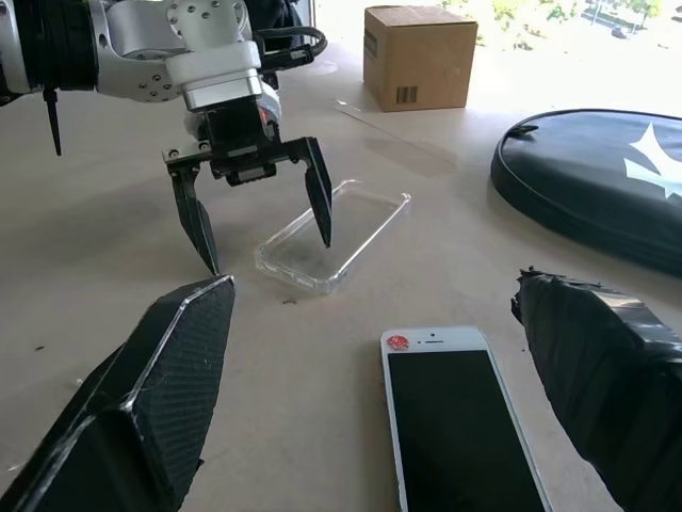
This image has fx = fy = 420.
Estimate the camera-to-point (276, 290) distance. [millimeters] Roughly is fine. 261 mm.
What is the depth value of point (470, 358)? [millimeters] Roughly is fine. 212 mm.
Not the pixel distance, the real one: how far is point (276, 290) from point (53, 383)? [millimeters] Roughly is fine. 125 mm.
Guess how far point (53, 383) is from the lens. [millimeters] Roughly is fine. 209 mm.
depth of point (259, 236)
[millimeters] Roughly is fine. 305 mm.
